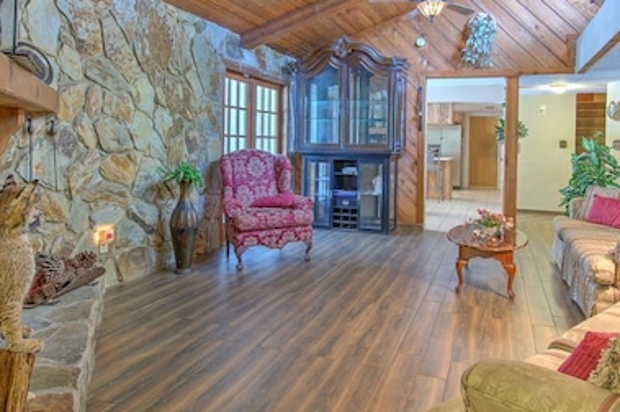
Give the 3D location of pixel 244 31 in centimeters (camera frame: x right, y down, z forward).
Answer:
(-72, -200, 510)

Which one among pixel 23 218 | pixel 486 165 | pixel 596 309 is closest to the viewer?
pixel 23 218

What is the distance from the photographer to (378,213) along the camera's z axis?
5.94m

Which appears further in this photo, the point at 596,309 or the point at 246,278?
the point at 246,278

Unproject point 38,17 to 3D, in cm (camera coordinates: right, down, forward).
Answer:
(-172, -123, 302)

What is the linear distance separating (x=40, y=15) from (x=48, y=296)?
5.89ft

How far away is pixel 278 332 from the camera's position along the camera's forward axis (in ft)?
9.44

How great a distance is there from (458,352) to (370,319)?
0.66 m

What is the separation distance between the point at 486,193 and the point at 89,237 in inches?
351

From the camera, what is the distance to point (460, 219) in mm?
6813

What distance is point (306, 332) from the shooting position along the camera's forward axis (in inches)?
113

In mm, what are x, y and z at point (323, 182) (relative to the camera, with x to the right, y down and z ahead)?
(210, -343, 6159)

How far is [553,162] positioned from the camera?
7.23m

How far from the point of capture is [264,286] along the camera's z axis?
12.3 ft

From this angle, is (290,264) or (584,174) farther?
(584,174)

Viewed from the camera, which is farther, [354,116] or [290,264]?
[354,116]

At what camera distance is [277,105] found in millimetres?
6183

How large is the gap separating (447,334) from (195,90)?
323cm

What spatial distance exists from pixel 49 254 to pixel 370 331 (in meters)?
2.12

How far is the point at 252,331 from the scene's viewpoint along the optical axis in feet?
9.55

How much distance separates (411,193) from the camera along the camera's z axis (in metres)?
6.13

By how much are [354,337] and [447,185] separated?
7.15 meters

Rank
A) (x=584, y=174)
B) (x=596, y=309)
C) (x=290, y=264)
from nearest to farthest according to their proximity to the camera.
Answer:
1. (x=596, y=309)
2. (x=290, y=264)
3. (x=584, y=174)
